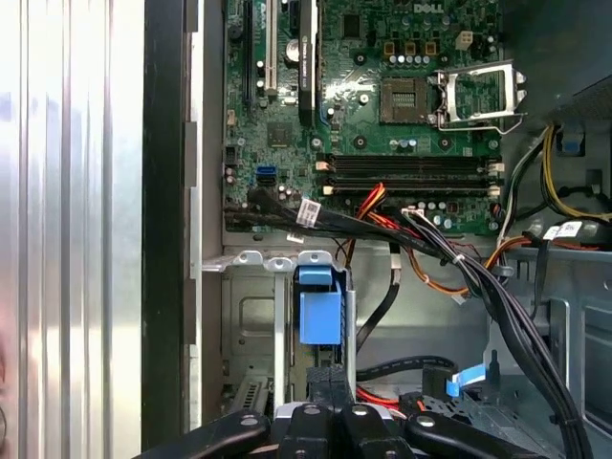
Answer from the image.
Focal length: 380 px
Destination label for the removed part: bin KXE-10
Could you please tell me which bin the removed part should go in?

The removed part should go in bin KXE-10.

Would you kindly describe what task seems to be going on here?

A robot or hand-held gripper seems to be working on the parts inside a computer, perhaps assembling it or taking it apart.

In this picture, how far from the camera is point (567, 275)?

~24.7 cm

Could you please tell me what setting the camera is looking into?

Inside an open desktop computer case

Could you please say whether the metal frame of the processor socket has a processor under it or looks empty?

The metal frame looks empty, with no processor visible under it.

